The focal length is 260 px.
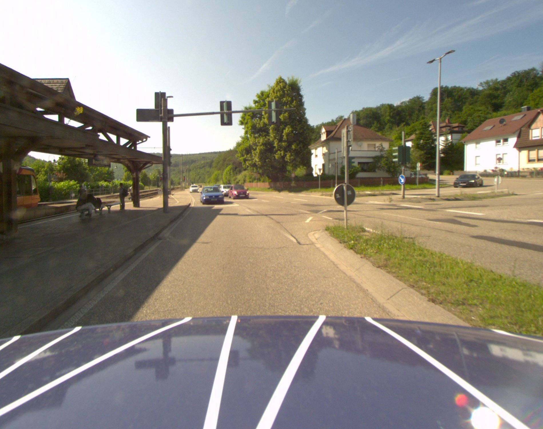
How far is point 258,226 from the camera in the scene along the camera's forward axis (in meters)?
9.66

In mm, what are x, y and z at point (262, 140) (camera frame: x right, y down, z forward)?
(-1507, -10599, 36491)

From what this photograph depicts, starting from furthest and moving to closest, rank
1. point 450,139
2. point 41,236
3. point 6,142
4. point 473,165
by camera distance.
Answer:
point 450,139 → point 473,165 → point 41,236 → point 6,142

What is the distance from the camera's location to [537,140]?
138 ft

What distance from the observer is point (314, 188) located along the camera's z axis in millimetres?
35465

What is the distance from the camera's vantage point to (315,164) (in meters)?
50.6

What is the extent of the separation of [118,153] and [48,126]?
4856 mm

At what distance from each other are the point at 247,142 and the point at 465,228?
3465 centimetres

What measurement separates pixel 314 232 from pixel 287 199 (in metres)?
15.8

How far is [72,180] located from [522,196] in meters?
51.9

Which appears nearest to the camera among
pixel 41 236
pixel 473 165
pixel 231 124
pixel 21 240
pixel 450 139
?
pixel 21 240

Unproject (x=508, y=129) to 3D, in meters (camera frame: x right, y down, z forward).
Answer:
(37.04, -13.86, 46.04)

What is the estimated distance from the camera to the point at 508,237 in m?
7.55

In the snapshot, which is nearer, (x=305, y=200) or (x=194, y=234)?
(x=194, y=234)

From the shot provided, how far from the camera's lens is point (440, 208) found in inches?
547

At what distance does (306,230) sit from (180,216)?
7044mm

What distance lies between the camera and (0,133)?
17.1 feet

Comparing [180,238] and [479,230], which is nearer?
[180,238]

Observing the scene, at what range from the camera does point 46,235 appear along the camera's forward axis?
831 centimetres

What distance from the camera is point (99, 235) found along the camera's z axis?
8.06 meters

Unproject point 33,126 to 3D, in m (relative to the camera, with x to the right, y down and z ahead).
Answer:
(-5.99, -2.17, 5.56)

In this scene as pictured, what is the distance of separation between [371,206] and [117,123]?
1444cm

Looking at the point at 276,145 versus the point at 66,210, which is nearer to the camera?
the point at 66,210
